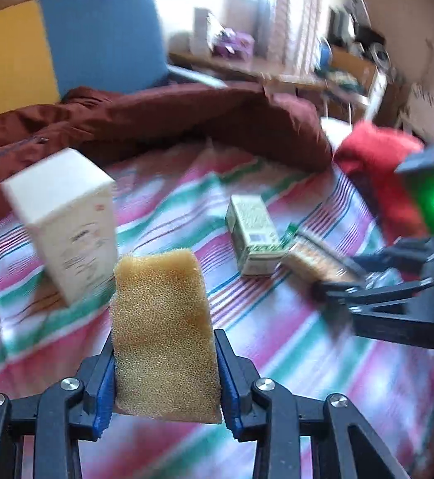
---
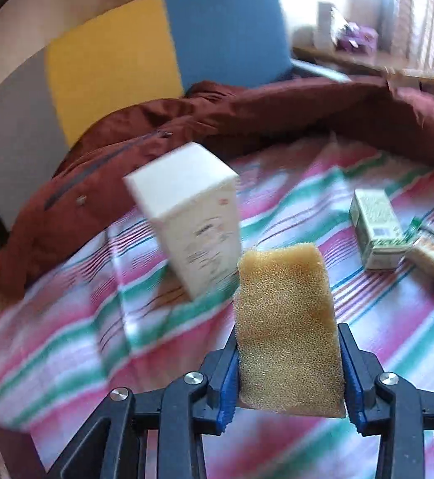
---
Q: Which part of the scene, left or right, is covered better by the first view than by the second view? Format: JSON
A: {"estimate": "right"}
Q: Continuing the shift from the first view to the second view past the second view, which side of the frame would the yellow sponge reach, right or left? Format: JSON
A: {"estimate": "right"}
